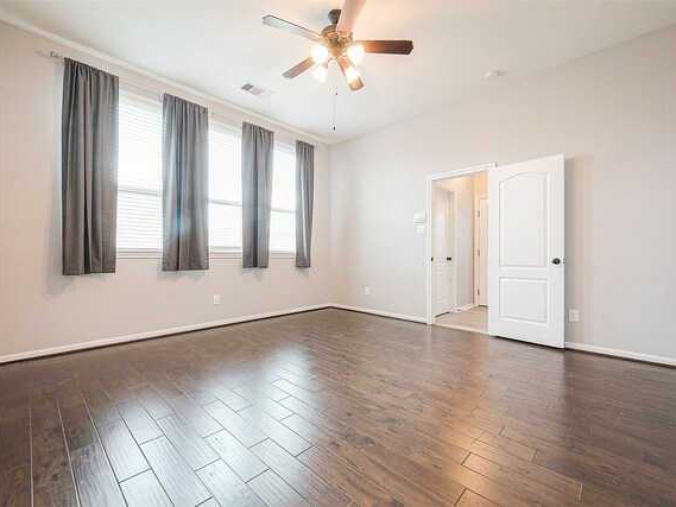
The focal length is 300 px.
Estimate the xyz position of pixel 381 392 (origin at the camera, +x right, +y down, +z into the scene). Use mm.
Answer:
(318, 1004, 2147)

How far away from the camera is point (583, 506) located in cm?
117

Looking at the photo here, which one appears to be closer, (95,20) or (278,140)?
(95,20)

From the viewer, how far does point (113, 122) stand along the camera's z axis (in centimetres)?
312

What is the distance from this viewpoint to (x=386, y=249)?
493cm

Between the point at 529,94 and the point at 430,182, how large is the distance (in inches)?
58.6

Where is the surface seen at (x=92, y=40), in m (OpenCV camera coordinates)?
(-2.42, -2.09, 2.92)

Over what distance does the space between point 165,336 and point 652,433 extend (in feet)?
14.0

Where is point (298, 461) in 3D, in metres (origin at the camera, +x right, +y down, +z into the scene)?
(-0.19, 1.00, 1.42)

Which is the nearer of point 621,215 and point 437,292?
point 621,215

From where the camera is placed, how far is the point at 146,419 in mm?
1776

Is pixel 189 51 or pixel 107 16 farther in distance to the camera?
pixel 189 51

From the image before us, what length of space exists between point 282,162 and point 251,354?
10.7 feet

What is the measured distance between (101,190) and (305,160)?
3034 mm

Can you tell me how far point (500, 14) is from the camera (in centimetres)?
257

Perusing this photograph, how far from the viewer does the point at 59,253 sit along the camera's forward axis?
2.90 meters

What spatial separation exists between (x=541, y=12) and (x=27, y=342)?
214 inches

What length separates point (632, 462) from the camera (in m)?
1.42

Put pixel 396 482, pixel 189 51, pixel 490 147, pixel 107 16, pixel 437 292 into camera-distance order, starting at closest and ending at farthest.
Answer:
pixel 396 482 → pixel 107 16 → pixel 189 51 → pixel 490 147 → pixel 437 292

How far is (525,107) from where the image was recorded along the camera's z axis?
351cm

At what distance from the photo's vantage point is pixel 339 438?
63.0 inches

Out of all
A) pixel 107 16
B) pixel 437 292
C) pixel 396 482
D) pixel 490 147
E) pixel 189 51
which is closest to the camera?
pixel 396 482

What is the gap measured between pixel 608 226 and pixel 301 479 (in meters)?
3.57
